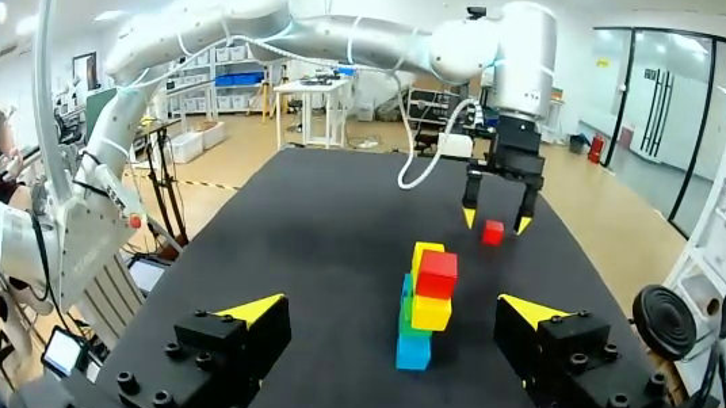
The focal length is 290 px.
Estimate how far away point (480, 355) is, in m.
0.27
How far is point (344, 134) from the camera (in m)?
3.36
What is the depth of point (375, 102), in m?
4.15
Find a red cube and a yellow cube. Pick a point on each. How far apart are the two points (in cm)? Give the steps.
Red cube: pixel (438, 270), depth: about 22.1 cm
Yellow cube: pixel (431, 313), depth: about 22.6 cm
Difference in the image plane: about 4.0 cm
Depth difference = 22.6 - 22.1 = 0.5 cm
Distance = sqrt(difference in the image plane^2 + depth difference^2) = sqrt(4.0^2 + 0.5^2) = 4.0 cm
